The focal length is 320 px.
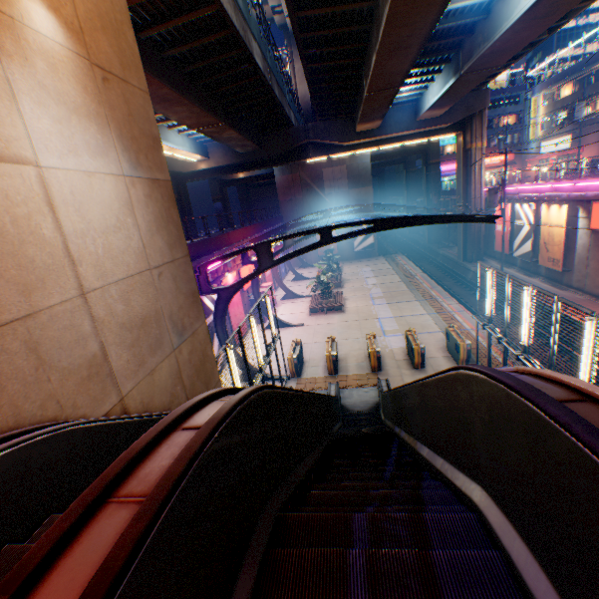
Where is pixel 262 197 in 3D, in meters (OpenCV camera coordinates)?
(-7.22, -19.82, 62.27)

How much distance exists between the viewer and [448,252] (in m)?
39.2

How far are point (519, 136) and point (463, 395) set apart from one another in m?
72.1

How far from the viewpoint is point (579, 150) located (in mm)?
37170

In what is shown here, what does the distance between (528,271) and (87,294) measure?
31.2 meters

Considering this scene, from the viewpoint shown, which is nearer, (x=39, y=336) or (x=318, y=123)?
(x=39, y=336)

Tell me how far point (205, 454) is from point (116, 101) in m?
5.69

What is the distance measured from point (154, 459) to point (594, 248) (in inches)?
1019

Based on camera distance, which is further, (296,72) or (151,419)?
(296,72)

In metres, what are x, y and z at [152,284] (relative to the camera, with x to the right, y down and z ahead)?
(-2.49, -0.26, 5.39)

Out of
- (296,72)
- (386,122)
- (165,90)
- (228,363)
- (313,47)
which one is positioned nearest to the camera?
(228,363)

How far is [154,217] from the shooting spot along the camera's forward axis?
567 centimetres

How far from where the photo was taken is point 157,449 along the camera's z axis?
5.46ft

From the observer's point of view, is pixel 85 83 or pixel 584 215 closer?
pixel 85 83

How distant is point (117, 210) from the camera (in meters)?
4.72

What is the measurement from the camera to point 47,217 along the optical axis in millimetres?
3579

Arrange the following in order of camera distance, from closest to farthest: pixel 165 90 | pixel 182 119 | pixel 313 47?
pixel 165 90
pixel 313 47
pixel 182 119

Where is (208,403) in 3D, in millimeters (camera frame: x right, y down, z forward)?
(-671, 764, 2342)

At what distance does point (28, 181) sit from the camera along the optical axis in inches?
134

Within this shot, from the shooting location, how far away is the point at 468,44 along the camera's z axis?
17.2 meters

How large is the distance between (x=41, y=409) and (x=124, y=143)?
4035mm

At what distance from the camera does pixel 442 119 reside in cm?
2898

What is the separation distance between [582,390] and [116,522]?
223cm
